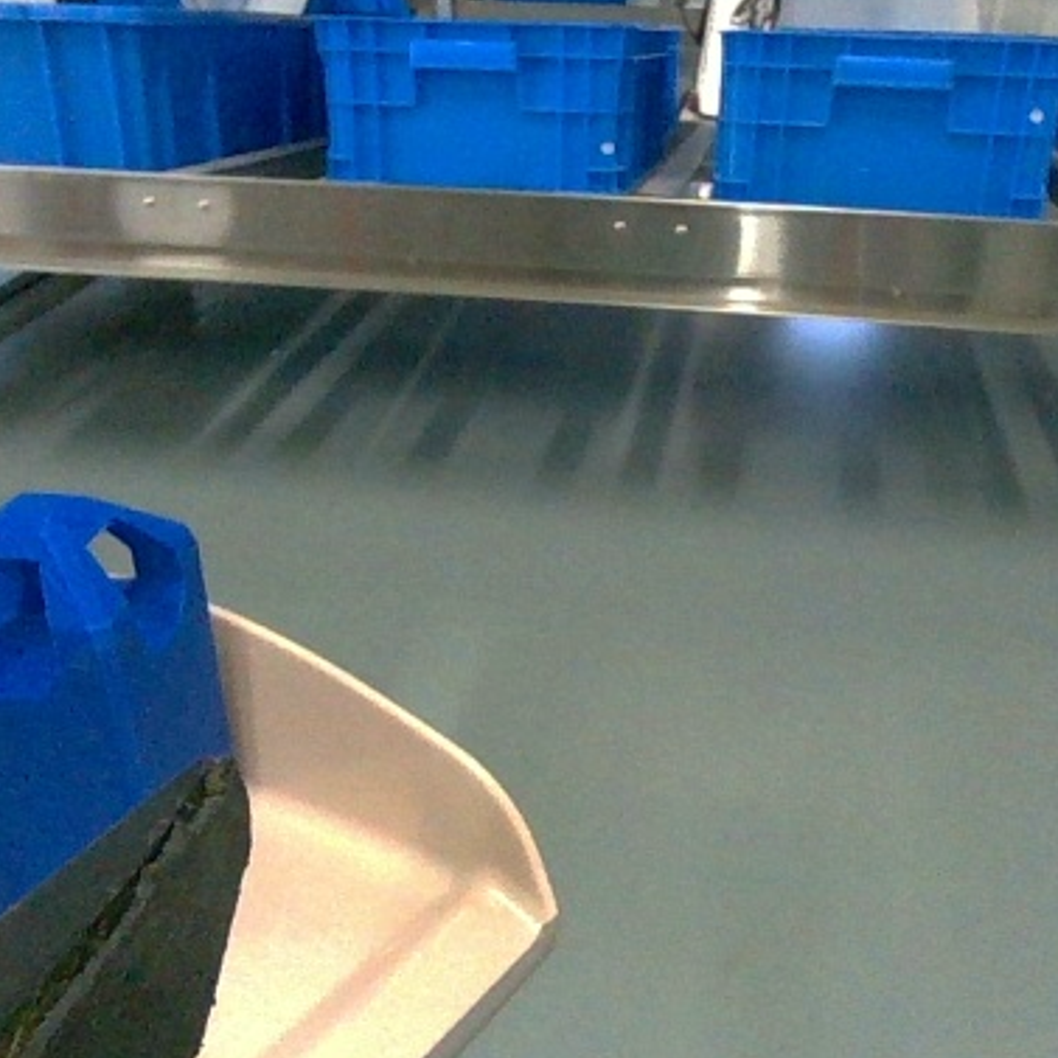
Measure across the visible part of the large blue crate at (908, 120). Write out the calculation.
Real size ≈ 31.2 cm
Endpoints: (722, 109), (1052, 129)
Size in pixels = √((1052 − 722)² + (129 − 109)²) = 331 px
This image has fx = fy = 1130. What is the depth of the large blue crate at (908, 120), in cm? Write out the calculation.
Distance = focal length × real size / size in pixels = 1130 × 31.2 / 331 = 106.5 cm
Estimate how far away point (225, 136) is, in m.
1.271
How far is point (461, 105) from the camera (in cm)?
112.4
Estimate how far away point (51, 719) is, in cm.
20.5
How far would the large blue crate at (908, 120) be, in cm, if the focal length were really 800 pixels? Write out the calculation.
Distance = focal length × real size / size in pixels = 800 × 31.2 / 331 = 75.4 cm
